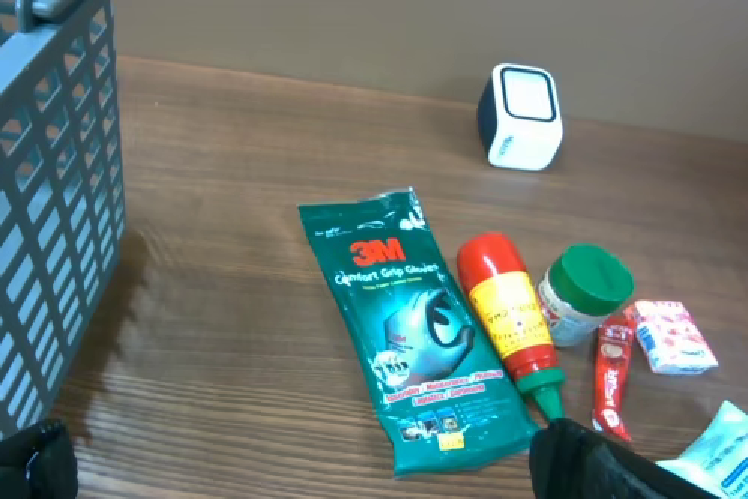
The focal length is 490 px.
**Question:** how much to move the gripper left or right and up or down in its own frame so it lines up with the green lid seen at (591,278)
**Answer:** 0.245 meters to the right / 0.120 meters down.

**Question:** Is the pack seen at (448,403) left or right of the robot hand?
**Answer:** Right.

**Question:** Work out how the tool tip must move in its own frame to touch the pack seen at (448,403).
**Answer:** 0.112 meters to the right / 0.200 meters down / 0.240 meters forward.

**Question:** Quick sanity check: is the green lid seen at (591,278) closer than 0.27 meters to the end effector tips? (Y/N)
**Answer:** N.

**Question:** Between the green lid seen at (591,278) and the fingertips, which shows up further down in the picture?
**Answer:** The fingertips.

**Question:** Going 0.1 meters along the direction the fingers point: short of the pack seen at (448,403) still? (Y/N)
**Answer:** Y.

